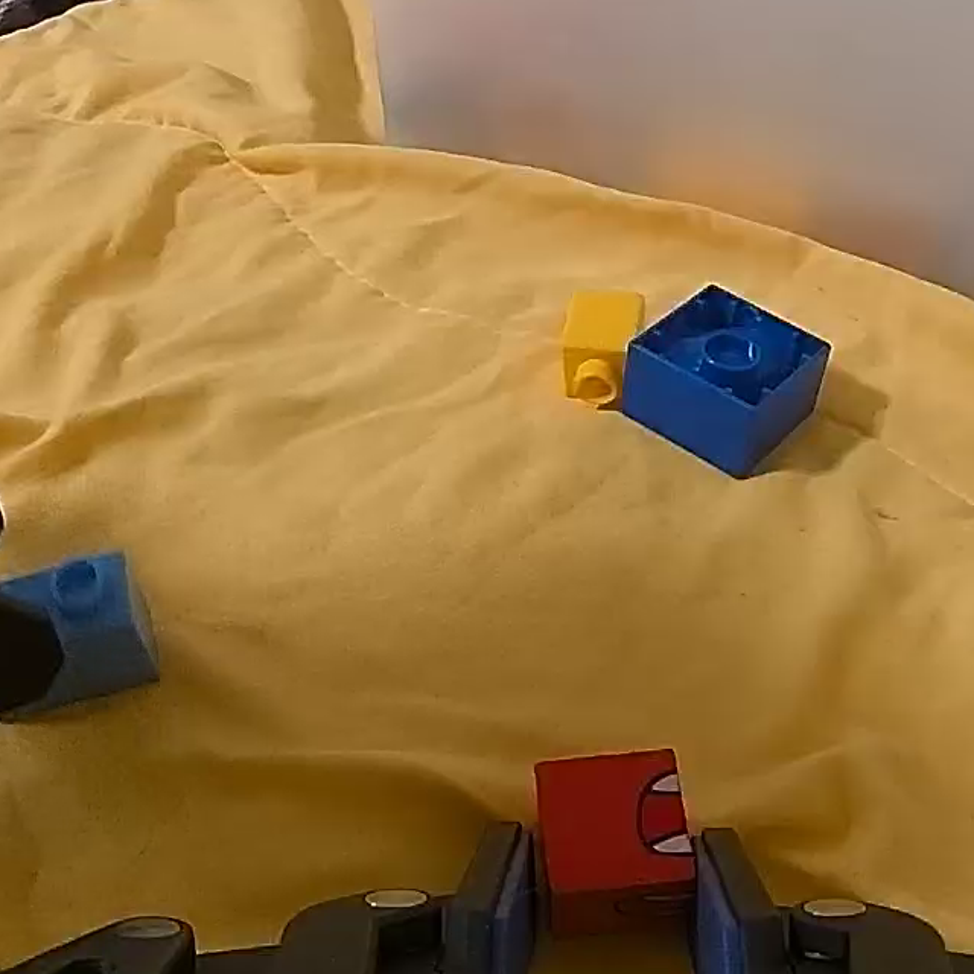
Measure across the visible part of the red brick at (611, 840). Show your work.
True span ~ 2.1 cm
Endpoints: (598, 755), (625, 924)
Span in pixels = sqrt((625 - 598)**2 + (924 - 755)**2) = 171 px
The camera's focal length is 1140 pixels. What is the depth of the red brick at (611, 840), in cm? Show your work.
Distance from the camera = focal length * true span / span in pixels = 1140 * 2.1 / 171 = 14.0 cm
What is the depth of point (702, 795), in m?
0.167
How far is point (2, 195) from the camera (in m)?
0.273
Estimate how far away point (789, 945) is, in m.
0.100
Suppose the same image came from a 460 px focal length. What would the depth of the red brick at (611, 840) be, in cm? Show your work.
Distance from the camera = focal length * true span / span in pixels = 460 * 2.1 / 171 = 5.6 cm
